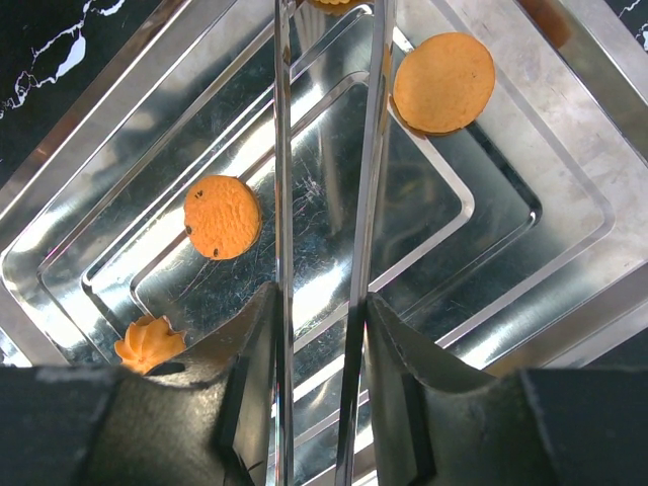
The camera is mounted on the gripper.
Estimate the true distance between the round cookie located at [222, 217] and the flower cookie located at [149, 341]. Tell me briefly. -> 8.3 cm
Please determine whether the spot at [389, 458] is closer to the camera than the round cookie located at [222, 217]. Answer yes or no. -> Yes
Of the two, the spot at [486, 27] and the spot at [122, 100], which is closest to the camera? Tell me briefly. -> Looks like the spot at [486, 27].
I'd like the distance from the camera to the spot at [323, 429]. Tell me briefly. -> 22.1 cm or so.
Find the distance between the flower cookie located at [149, 341] and the camera. Tell me briefly. -> About 21.8 cm.
